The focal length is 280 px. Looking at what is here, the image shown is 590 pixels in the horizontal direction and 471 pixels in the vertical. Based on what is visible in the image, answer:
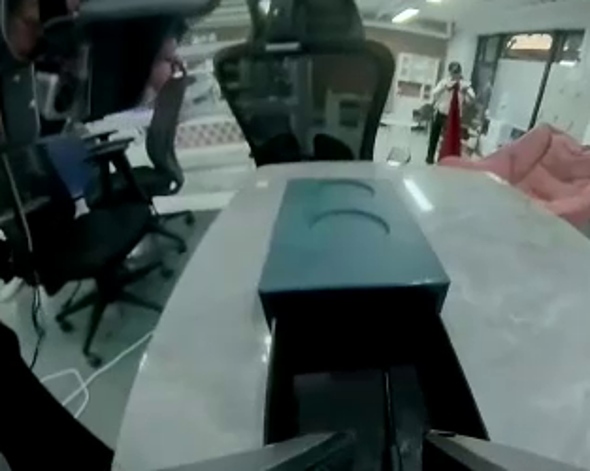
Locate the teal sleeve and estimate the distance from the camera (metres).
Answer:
(347, 243), 0.258 metres

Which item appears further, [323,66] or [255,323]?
[323,66]

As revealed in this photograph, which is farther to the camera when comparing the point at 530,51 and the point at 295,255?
the point at 530,51

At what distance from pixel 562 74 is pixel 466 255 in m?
3.82

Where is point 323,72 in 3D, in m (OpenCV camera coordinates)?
(0.054, -0.436, 0.740)

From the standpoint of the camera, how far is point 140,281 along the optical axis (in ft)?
5.84

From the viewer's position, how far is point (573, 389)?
0.490ft

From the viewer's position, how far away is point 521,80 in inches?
138.80

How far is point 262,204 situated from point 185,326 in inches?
11.01

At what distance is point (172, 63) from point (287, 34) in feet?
4.08

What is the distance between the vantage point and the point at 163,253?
1.91 metres

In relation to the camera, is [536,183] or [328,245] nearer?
[328,245]

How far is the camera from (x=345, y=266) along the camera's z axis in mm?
227

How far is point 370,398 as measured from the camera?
0.644 feet

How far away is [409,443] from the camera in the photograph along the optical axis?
0.525 feet

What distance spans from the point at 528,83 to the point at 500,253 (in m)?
5.13

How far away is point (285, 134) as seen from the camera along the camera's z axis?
3.080ft

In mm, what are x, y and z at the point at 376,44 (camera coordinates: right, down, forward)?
(169, -488, 652)
